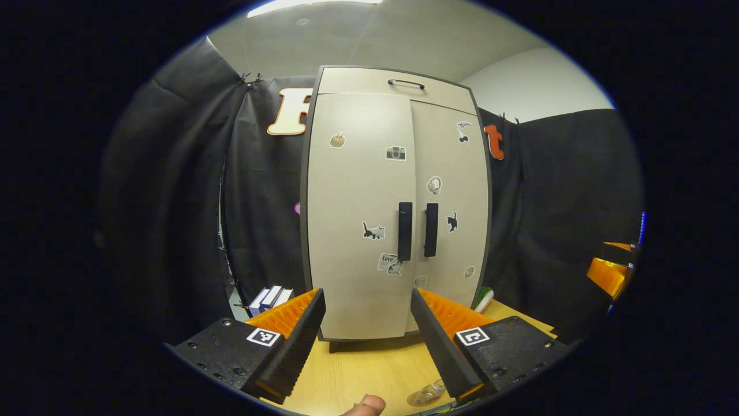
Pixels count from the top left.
(1) At what distance from the camera does the tall beige two-door cabinet at x=396, y=214 appear?
Solution: ~41.2 cm
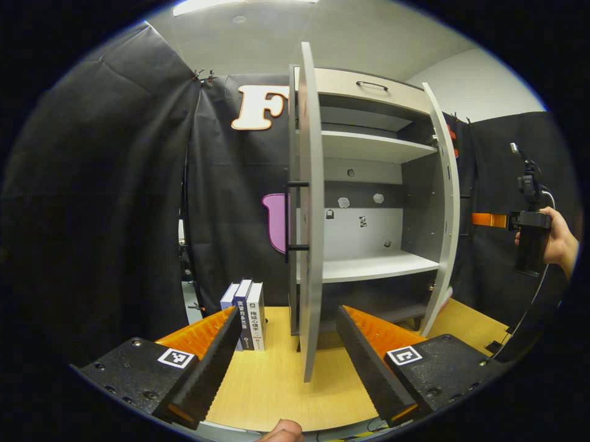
(2) At what distance from the camera does point x=332, y=80 appear?
Solution: ~46.6 cm
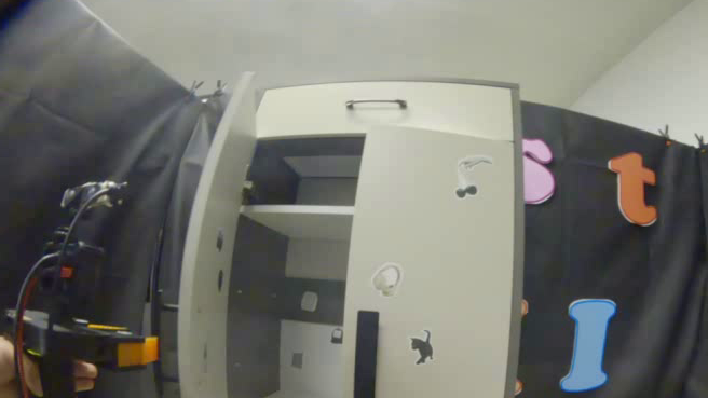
(3) At what distance from the camera does point x=431, y=274 appear?
Solution: ~49.8 cm
